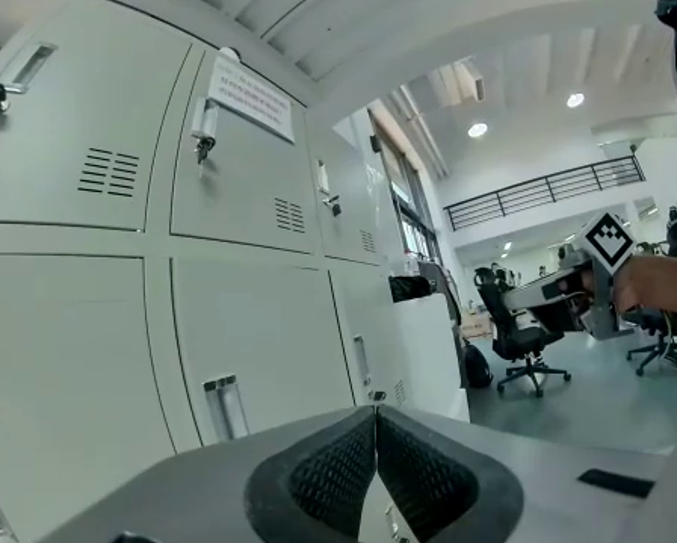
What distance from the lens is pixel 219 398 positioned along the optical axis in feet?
0.803

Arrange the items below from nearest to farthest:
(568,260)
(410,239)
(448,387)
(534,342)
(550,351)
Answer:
(568,260), (448,387), (534,342), (550,351), (410,239)

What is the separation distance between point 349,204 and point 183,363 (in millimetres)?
559

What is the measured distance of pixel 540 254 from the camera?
497.0 cm

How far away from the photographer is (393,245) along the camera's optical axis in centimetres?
101.4

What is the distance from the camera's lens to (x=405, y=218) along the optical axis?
4.037 m

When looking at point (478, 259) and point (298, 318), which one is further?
point (478, 259)

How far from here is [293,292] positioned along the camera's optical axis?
397mm

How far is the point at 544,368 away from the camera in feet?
4.975

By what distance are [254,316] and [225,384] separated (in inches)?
4.03

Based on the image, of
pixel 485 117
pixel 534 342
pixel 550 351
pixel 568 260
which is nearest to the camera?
pixel 568 260

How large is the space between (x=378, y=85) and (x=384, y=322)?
5.357ft

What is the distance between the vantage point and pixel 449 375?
0.908 metres

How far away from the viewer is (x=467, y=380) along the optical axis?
201.5cm

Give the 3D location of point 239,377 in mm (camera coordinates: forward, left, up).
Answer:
(275, 134, -136)

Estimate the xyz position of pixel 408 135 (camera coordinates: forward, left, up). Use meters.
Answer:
(4.990, -1.602, 3.342)

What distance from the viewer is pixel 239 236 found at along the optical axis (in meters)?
0.344

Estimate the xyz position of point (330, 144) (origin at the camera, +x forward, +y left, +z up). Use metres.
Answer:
(0.659, 0.032, 0.385)

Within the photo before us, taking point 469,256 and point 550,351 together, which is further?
point 469,256

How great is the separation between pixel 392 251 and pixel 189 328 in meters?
0.838

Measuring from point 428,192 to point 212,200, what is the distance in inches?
256.06

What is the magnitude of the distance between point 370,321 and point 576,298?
441 millimetres

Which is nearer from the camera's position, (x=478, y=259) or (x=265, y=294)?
(x=265, y=294)
